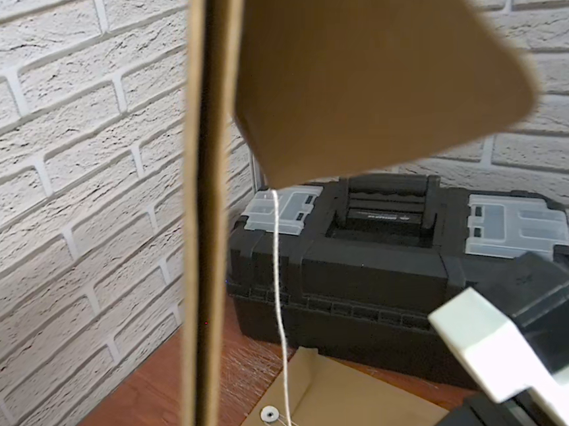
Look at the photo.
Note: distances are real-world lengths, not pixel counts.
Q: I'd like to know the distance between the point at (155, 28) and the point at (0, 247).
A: 34.6 cm.
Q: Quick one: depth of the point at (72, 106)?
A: 52.1 cm.
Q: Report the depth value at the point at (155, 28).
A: 61.7 cm.
